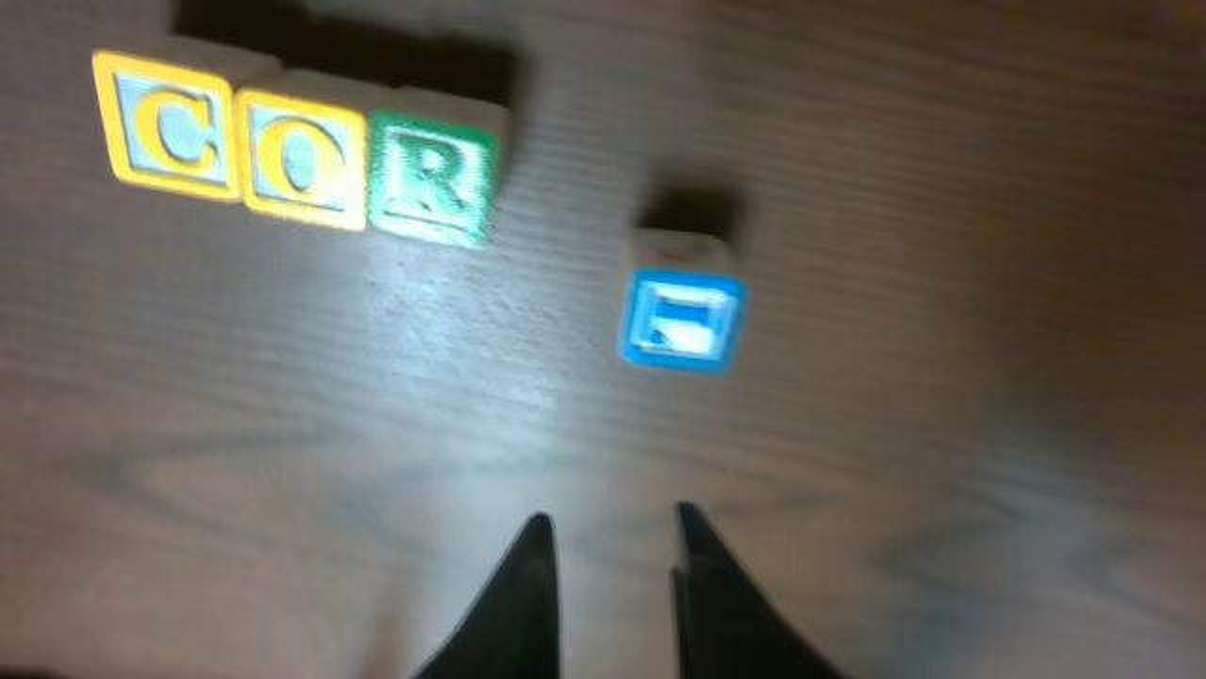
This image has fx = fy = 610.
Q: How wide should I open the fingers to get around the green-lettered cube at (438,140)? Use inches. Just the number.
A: 1.2
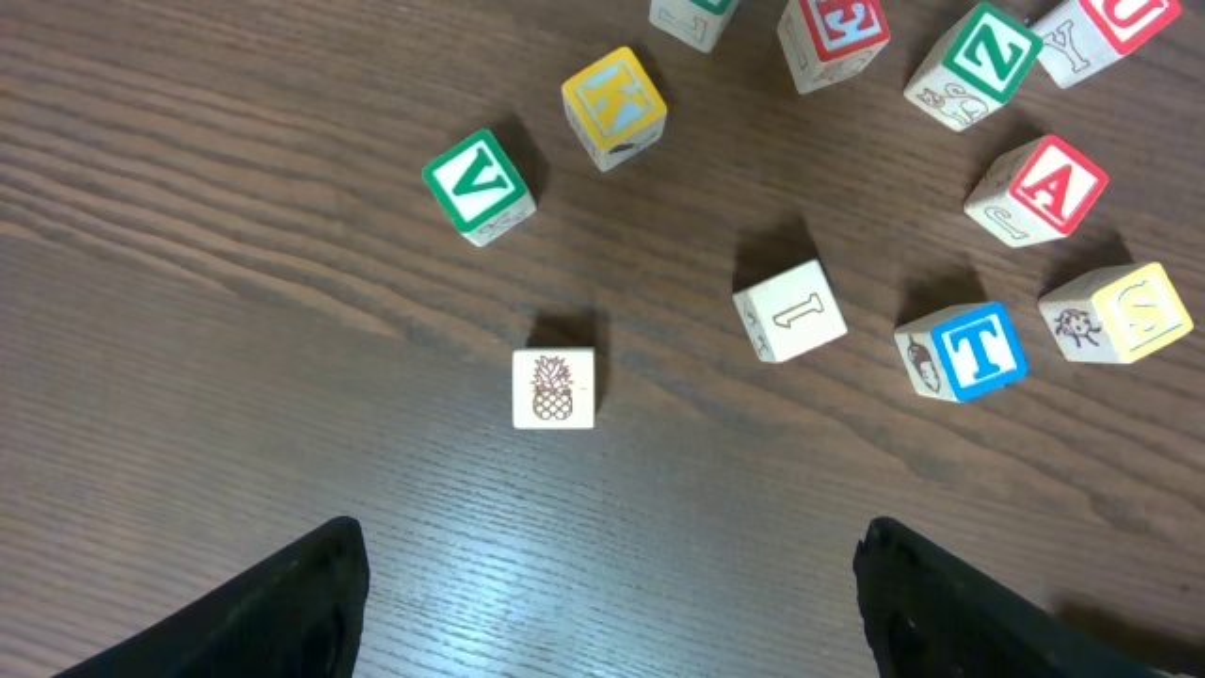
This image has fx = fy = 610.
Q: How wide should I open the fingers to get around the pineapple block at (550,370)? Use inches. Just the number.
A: 1.2
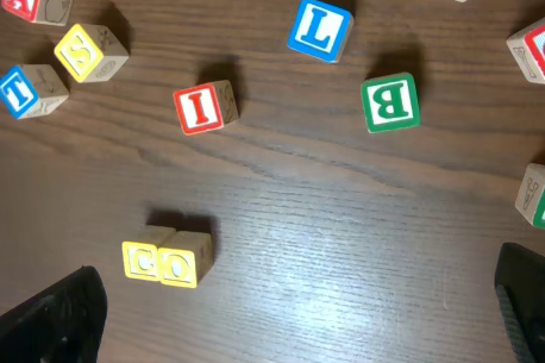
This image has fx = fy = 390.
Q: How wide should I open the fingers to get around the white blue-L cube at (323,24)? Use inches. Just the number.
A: 1.2
